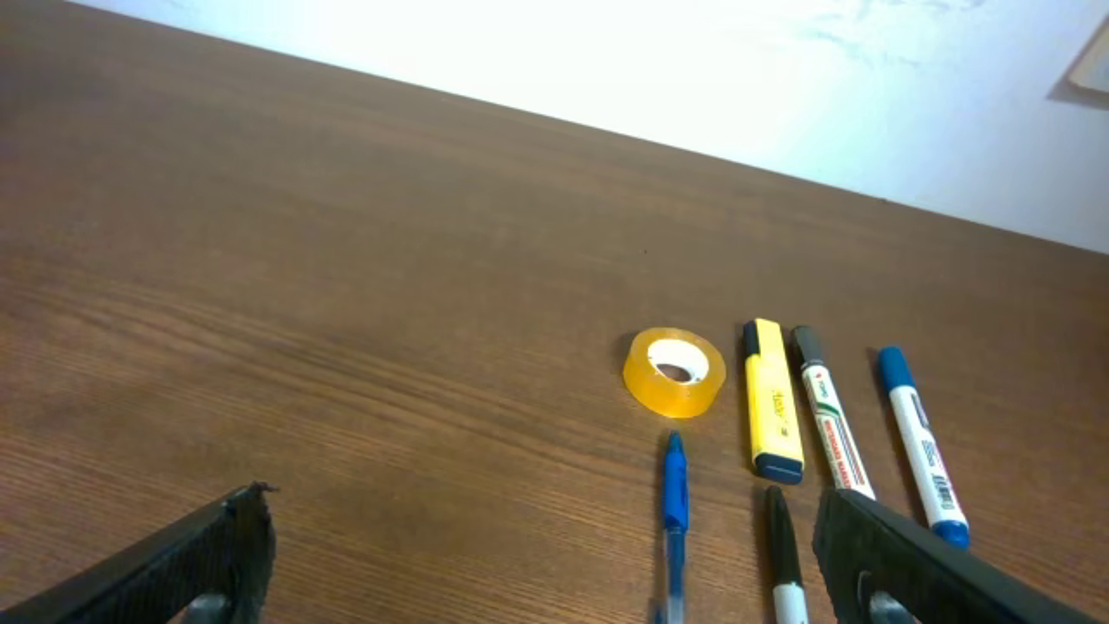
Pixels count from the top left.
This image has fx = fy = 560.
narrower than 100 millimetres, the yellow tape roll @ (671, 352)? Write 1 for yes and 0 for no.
1
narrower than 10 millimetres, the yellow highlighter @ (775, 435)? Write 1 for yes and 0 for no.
0
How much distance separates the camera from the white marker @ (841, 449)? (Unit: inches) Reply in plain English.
The distance between the lens and the white marker @ (841, 449) is 11.7 inches.
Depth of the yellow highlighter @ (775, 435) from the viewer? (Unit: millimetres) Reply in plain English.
The yellow highlighter @ (775, 435) appears at a camera distance of 296 millimetres.
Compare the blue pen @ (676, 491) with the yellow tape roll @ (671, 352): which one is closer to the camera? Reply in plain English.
Between the blue pen @ (676, 491) and the yellow tape roll @ (671, 352), the one closer to the camera is the blue pen.
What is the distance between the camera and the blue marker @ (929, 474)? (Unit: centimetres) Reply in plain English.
The blue marker @ (929, 474) has a depth from the camera of 29.1 centimetres.
